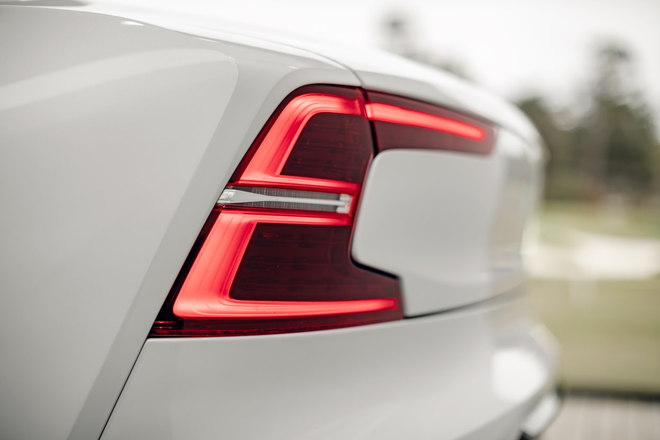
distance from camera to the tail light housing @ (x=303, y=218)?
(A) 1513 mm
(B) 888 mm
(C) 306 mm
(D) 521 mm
(B) 888 mm
